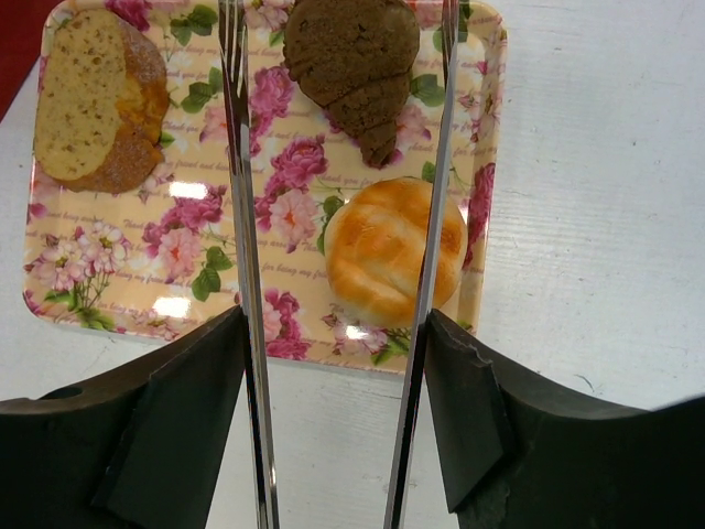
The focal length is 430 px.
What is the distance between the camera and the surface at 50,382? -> 30.4cm.
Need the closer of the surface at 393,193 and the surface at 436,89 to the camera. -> The surface at 393,193.
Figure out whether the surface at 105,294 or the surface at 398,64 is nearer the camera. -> The surface at 398,64.
